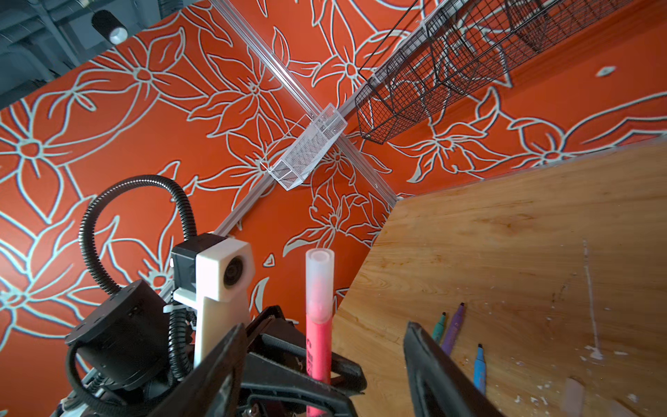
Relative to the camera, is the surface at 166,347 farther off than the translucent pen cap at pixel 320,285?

yes

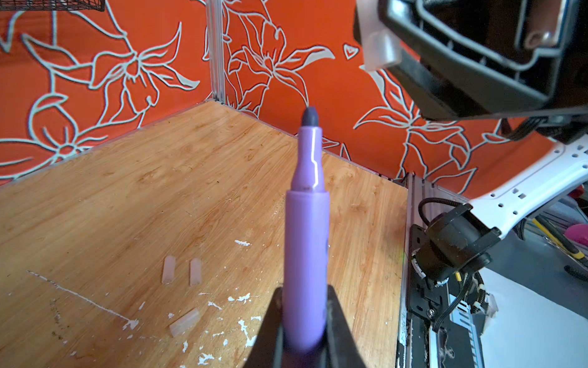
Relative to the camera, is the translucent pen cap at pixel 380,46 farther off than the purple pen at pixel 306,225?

yes

